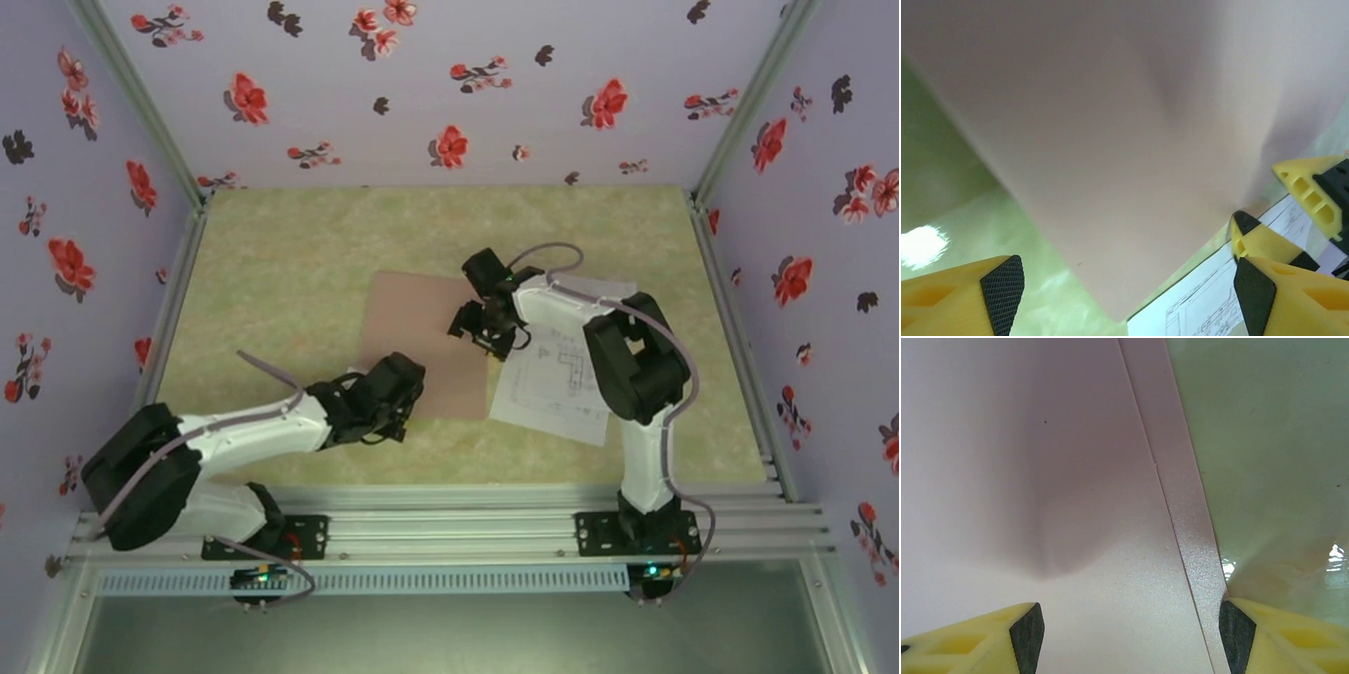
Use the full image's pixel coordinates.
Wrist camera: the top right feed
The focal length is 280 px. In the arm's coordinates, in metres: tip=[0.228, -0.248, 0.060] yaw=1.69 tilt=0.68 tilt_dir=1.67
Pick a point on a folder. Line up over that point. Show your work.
Folder: at (1132, 140)
Where the gripper would land: (1066, 193)
Offset right in the image: about 0.038 m
Offset up in the image: about 0.017 m
Image right, in the arm's axes = (cos(yaw), sin(yaw)) = (cos(1.69), sin(1.69)) = (-0.119, 0.993)
Image up, in the arm's axes = (-sin(yaw), cos(yaw)) = (-0.993, -0.119)
Move = offset right * image right + offset up * image up = 0.038 * (-0.119, 0.993) + 0.017 * (-0.993, -0.119) = (-0.021, 0.036) m
Target = tip + move = (0.228, -0.248) + (-0.021, 0.036) = (0.207, -0.212) m
Distance to move = sqrt((-0.021)^2 + 0.036^2) = 0.042 m
Lined up already (within 0.02 m)? 0.042 >= 0.02, so no
